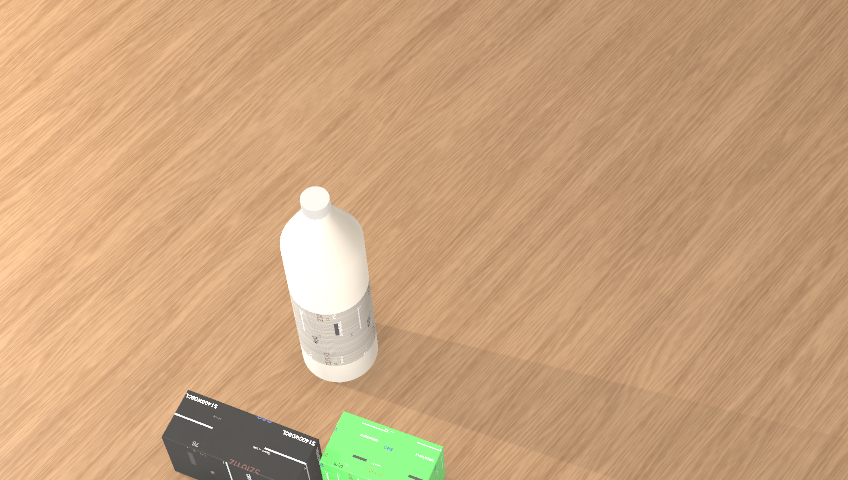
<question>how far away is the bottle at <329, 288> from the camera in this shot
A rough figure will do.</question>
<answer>169 cm</answer>
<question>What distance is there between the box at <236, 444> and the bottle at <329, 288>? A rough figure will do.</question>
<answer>20 cm</answer>
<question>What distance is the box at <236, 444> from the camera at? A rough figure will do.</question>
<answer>174 cm</answer>
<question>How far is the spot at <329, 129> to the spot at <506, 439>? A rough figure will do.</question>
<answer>49 cm</answer>
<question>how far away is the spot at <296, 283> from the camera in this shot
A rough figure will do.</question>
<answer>171 cm</answer>
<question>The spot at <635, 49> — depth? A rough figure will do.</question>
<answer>212 cm</answer>
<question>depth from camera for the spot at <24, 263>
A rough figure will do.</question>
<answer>197 cm</answer>
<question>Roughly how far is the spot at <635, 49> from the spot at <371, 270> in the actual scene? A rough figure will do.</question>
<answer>47 cm</answer>
